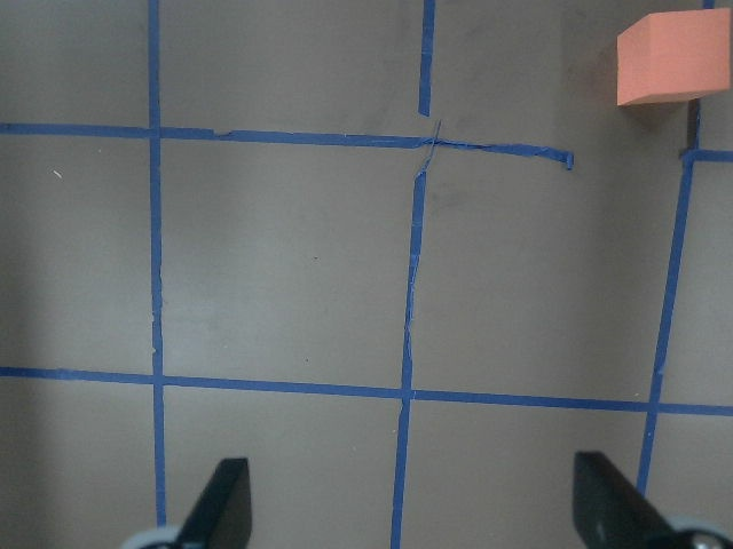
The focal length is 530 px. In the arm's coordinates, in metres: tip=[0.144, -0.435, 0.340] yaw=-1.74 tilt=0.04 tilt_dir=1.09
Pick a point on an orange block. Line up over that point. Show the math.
Orange block: pixel (672, 52)
Where the gripper would land: (396, 299)
Offset right in the picture ≈ 0.214 m
Offset up in the picture ≈ 0.198 m
Picture right, in the arm's axes = (cos(yaw), sin(yaw)) = (cos(-1.74), sin(-1.74)) = (-0.168, -0.986)
Picture up, in the arm's axes = (-sin(yaw), cos(yaw)) = (0.986, -0.168)
Move = offset right * picture right + offset up * picture up = 0.214 * (-0.168, -0.986) + 0.198 * (0.986, -0.168) = (0.159, -0.244) m
Target = tip + move = (0.144, -0.435) + (0.159, -0.244) = (0.303, -0.679) m
Length of the move = sqrt(0.159^2 + (-0.244)^2) = 0.291 m
Lined up before moving (within 0.02 m)? 0.291 >= 0.02, so no
